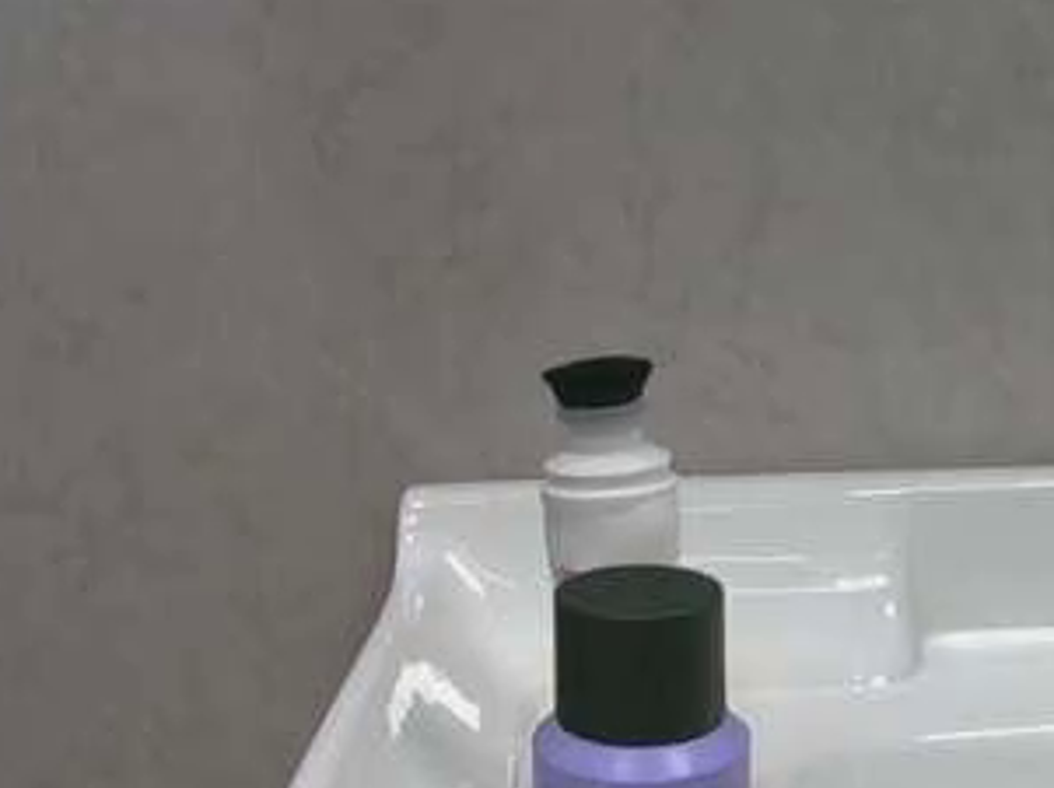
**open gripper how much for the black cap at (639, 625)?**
32 mm

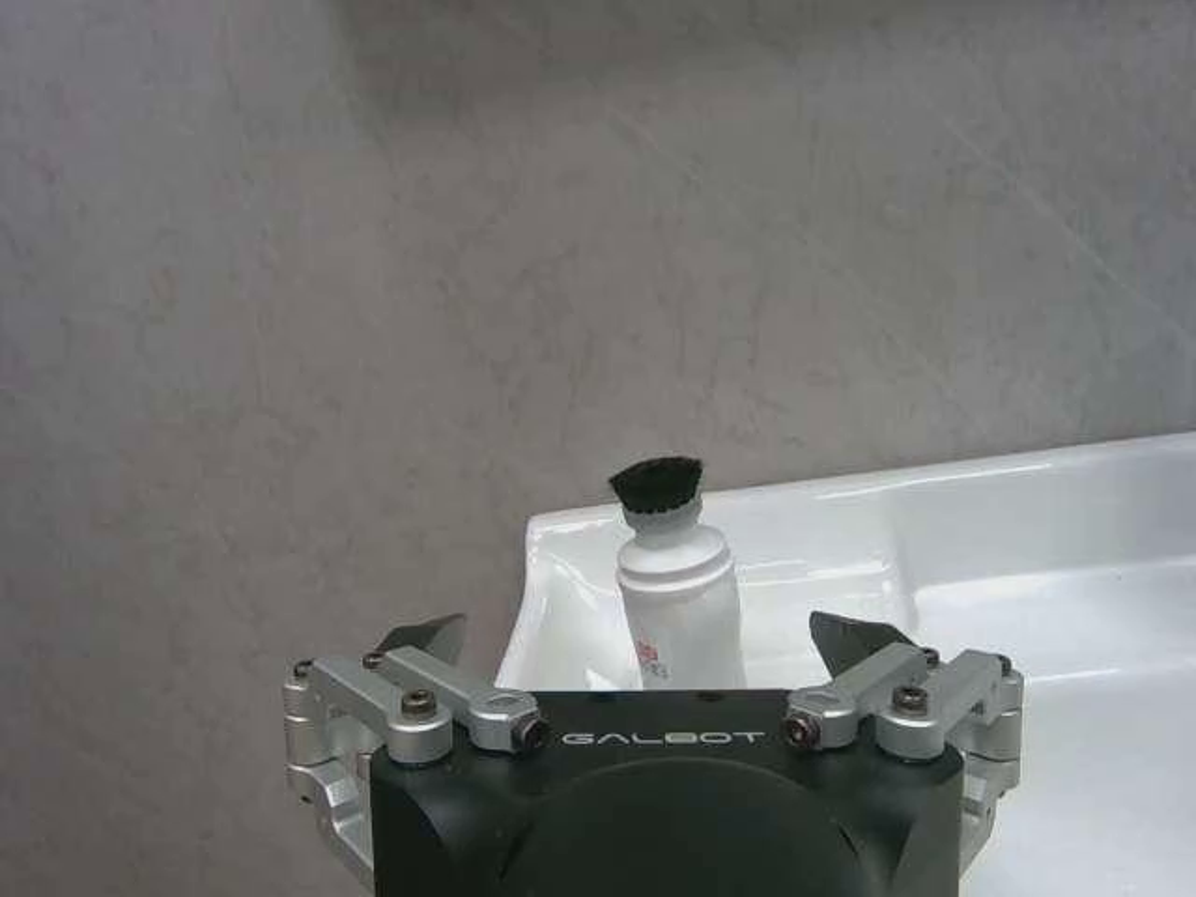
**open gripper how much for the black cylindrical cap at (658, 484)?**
29 mm

